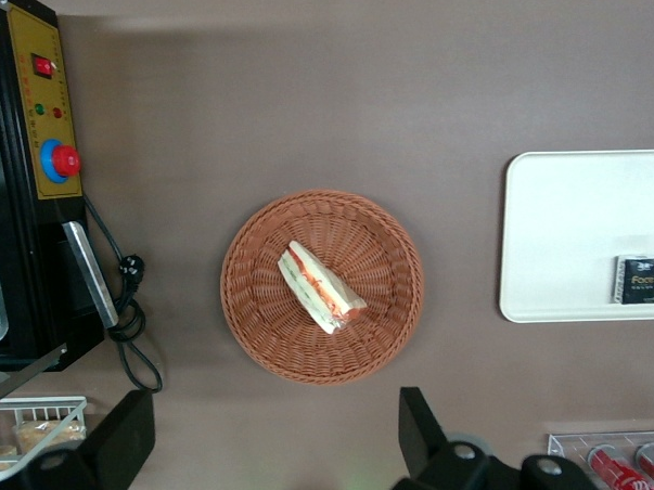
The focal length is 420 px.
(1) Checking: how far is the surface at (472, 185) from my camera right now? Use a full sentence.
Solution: Relative to the camera, the surface at (472, 185) sits at a depth of 0.638 meters.
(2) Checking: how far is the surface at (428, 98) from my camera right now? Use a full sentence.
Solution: Relative to the camera, the surface at (428, 98) sits at a depth of 0.618 meters.
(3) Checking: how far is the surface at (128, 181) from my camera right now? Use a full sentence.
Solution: Relative to the camera, the surface at (128, 181) sits at a depth of 0.644 meters.
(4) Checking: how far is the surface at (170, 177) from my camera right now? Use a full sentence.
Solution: Relative to the camera, the surface at (170, 177) sits at a depth of 0.642 meters.
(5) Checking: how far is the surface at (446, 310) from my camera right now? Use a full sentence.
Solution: Relative to the camera, the surface at (446, 310) sits at a depth of 0.673 meters.
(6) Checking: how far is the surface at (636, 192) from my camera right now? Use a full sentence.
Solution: Relative to the camera, the surface at (636, 192) sits at a depth of 0.634 meters.
